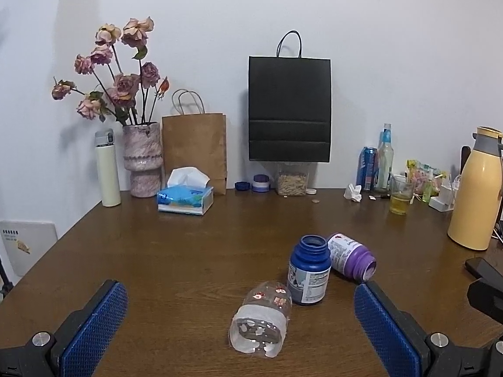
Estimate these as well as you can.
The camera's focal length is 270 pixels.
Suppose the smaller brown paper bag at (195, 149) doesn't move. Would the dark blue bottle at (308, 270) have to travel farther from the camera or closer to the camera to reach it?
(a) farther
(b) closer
a
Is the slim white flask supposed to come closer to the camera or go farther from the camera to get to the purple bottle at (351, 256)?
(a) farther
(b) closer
b
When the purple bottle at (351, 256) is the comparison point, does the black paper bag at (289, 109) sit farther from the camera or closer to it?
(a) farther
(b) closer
a
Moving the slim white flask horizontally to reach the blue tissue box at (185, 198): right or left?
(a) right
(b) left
a
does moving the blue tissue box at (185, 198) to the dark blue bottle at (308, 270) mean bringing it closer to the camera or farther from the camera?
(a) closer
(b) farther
a
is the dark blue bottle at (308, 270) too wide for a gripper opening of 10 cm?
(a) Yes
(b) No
b
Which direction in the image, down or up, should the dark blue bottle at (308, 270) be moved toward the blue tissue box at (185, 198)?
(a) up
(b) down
a
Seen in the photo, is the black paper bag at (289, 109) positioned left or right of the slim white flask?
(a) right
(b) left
a
